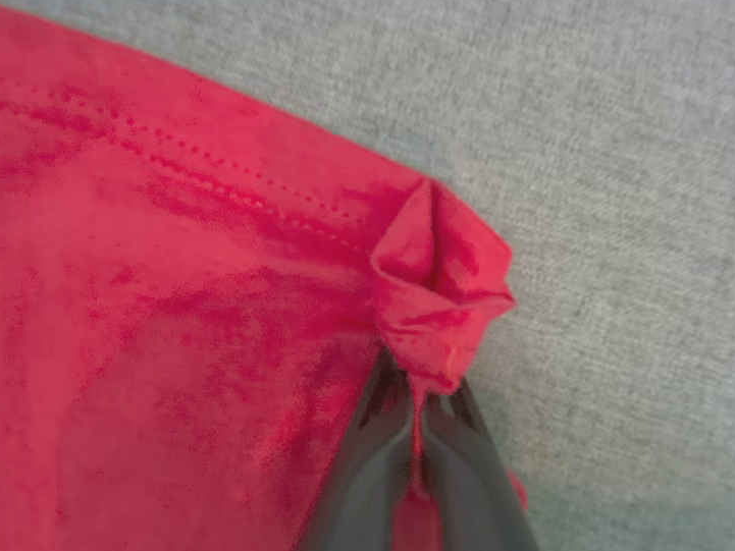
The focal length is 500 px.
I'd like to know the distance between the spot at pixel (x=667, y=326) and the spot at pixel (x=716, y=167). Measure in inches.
My estimate is 1.1in.
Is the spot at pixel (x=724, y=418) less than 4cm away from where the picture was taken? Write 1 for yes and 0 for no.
0
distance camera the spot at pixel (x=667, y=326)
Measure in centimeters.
Close to 8.3cm.
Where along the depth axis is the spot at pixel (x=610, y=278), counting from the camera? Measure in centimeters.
Looks like 8.2cm.
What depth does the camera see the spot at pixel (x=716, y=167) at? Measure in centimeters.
I'd estimate 8.1cm.
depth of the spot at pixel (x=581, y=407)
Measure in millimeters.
Close to 82mm.
